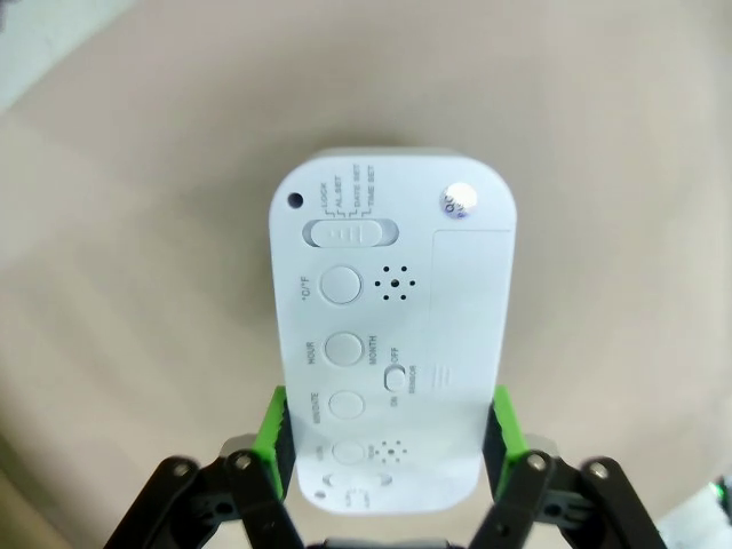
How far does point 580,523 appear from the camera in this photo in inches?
3.28

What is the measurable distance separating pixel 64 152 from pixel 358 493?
0.21 m

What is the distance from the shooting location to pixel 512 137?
0.19 metres

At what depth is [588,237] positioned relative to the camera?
209mm

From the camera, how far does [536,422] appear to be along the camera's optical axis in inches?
10.09

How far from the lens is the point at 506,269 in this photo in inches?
4.26

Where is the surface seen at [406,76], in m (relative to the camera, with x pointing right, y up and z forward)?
(0.018, 0.095, 0.173)

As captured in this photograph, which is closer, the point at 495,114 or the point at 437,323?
the point at 437,323

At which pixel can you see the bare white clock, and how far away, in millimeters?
(389, 344), 116 millimeters

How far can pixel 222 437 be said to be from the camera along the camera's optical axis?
9.53 inches

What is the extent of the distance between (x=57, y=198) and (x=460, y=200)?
208 millimetres

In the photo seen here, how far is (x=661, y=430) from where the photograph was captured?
0.28m

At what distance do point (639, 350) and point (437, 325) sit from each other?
0.22 m

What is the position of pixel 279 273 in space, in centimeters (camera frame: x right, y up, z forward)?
(-2.3, 0.2, 10.9)

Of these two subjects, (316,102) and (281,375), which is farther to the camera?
(281,375)

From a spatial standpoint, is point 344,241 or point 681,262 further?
point 681,262

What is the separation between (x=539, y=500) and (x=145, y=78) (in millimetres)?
223

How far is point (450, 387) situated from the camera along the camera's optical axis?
0.12m
